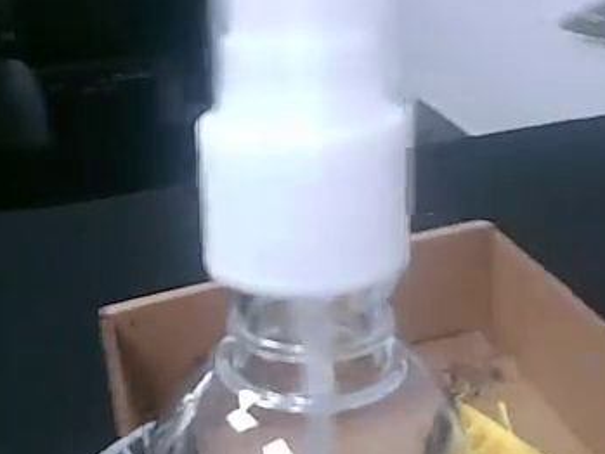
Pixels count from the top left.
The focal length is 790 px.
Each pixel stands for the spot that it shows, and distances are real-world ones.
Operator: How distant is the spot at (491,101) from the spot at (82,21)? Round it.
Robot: Approximately 80cm.
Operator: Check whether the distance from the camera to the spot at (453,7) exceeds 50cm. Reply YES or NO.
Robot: YES
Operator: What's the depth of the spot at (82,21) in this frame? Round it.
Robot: Approximately 151cm.
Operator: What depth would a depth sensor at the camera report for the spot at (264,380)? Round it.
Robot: It's 9cm away.
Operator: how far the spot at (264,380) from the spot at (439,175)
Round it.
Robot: Around 41cm, point to point.
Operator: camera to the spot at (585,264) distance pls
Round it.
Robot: Approximately 41cm.
